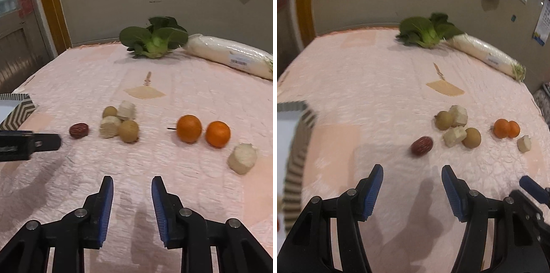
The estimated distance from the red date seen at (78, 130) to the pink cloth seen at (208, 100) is 21.2 cm.
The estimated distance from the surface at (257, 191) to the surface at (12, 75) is 80.5 cm.
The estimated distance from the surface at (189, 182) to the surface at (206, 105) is 14.3 cm.
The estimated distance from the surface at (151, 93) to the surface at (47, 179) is 21.6 cm.
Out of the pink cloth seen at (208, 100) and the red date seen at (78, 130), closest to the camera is the red date.
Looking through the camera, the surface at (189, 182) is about 16.2 cm away.
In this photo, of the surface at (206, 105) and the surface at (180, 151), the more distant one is the surface at (206, 105).
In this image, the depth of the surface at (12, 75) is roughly 49.9 cm.
